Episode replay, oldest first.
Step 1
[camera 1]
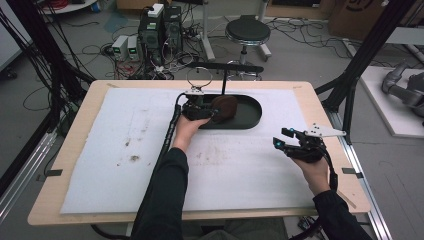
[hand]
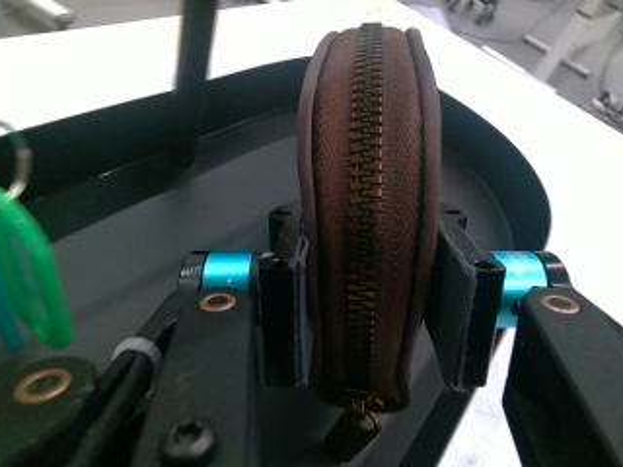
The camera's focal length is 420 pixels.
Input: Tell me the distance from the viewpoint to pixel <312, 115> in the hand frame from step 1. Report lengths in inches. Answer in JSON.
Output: {"value_in": 3.3}
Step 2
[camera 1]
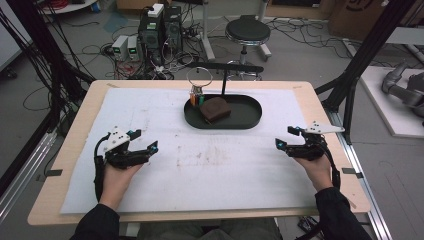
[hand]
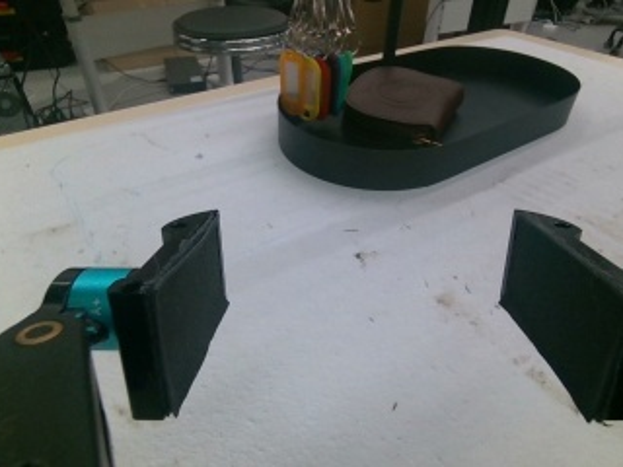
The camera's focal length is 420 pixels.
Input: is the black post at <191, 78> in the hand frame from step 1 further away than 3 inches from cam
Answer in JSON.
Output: {"value": true}
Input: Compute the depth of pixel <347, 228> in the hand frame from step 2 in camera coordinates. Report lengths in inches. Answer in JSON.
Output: {"value_in": 9.9}
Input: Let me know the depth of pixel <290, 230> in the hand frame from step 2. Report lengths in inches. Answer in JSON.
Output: {"value_in": 9.8}
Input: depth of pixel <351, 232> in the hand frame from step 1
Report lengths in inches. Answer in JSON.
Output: {"value_in": 3.2}
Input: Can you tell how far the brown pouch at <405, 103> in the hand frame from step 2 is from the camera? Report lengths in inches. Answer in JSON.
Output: {"value_in": 12.9}
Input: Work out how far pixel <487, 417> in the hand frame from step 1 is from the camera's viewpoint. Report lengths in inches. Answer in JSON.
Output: {"value_in": 5.9}
